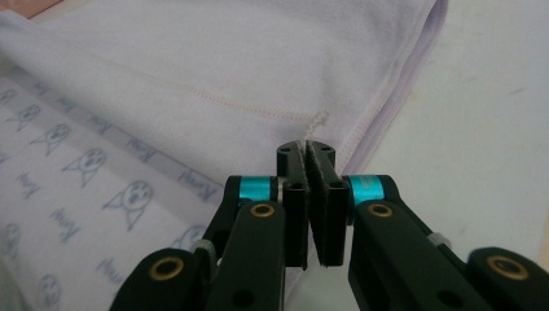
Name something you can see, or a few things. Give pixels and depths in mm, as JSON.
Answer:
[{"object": "towel", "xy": [227, 52], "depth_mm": 218}]

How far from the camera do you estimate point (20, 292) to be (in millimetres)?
142

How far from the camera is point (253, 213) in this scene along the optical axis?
69 mm

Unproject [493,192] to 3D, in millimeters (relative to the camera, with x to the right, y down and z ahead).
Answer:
(99, 17, 126)

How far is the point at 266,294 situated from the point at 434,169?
0.123 metres

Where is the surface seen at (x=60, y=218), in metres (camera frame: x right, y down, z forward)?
(-0.125, 0.037, 0.163)

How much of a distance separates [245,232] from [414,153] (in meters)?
0.116

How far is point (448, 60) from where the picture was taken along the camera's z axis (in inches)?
7.11

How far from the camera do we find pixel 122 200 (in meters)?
0.164

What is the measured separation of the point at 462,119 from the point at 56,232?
0.768 ft

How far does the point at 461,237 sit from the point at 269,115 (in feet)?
0.357

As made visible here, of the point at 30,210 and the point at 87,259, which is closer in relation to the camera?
the point at 87,259

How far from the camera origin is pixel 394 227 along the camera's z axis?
2.49 inches

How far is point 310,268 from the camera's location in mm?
104

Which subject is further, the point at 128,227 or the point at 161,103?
the point at 161,103

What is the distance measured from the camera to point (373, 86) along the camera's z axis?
162 mm

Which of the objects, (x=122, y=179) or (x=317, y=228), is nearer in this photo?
(x=317, y=228)

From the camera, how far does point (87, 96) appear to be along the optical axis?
191 millimetres
